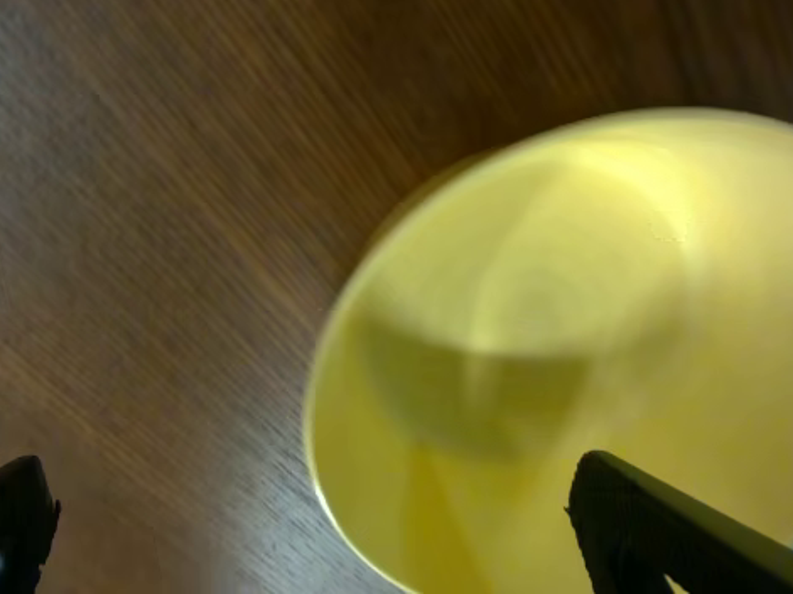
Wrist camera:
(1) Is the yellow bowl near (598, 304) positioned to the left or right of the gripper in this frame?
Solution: Right
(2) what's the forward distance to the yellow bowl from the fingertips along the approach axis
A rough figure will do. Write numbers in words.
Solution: Sixty-three millimetres
